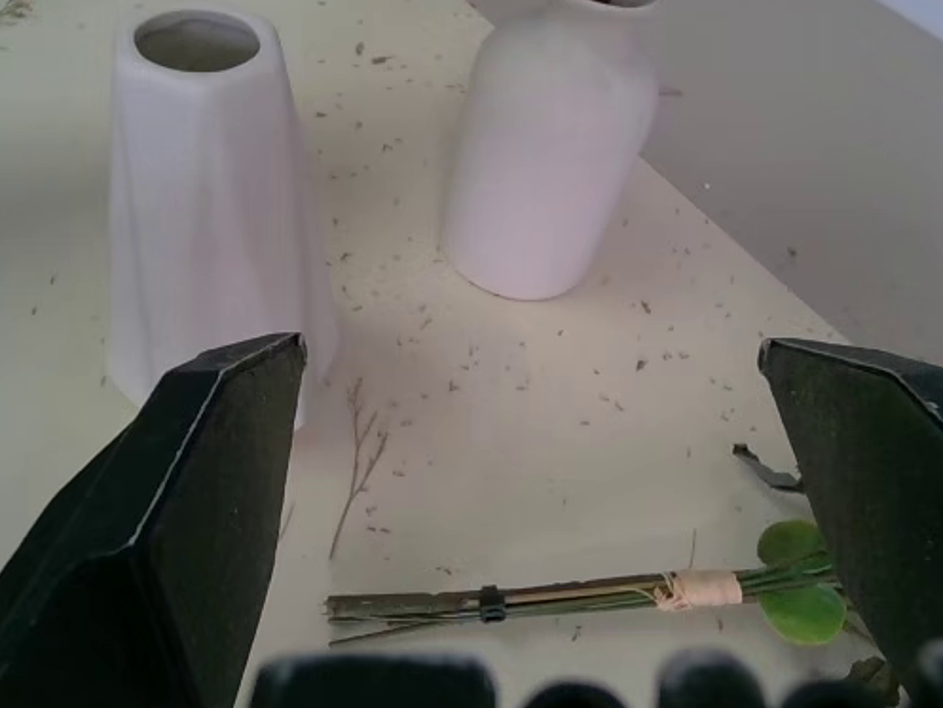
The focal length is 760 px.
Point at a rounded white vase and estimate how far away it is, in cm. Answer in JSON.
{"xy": [562, 99], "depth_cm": 27.0}
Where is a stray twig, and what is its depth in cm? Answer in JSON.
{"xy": [363, 431], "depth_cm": 28.3}
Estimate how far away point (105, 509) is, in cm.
6.1
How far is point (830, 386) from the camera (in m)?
0.09
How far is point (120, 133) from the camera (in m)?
0.19
